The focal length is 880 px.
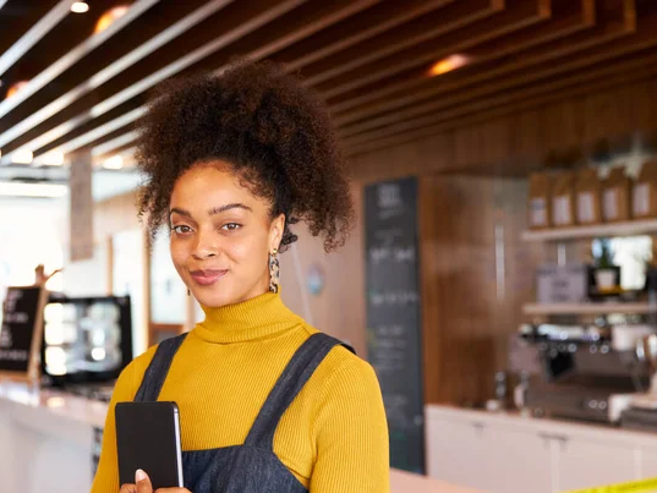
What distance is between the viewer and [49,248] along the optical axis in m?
11.0

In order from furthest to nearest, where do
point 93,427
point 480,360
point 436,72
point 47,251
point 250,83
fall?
point 47,251
point 480,360
point 436,72
point 93,427
point 250,83

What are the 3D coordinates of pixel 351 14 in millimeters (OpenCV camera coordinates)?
(81, -812, 3065)

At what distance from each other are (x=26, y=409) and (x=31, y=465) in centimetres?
54

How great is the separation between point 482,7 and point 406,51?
719mm

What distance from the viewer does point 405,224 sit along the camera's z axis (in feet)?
18.2

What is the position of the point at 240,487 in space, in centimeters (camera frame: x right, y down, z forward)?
(-11, 30, 109)

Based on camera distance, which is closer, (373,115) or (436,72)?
(436,72)

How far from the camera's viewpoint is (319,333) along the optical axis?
118 cm

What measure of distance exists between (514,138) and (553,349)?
116cm

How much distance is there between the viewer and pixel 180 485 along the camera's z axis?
1.09 metres

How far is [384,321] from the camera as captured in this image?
5681mm

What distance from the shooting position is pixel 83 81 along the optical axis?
166 inches

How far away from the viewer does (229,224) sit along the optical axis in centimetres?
117

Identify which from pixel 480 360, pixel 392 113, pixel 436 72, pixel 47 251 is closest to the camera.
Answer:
pixel 436 72

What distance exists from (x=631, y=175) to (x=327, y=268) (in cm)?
223

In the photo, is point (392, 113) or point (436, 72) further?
point (392, 113)

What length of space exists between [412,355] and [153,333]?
17.0 ft

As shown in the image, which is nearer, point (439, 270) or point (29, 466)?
point (29, 466)

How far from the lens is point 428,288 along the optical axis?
5440mm

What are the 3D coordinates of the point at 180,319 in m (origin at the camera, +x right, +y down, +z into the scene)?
(-1.61, 0.80, 9.51)

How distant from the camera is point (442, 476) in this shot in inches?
205

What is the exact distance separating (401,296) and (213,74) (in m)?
4.29
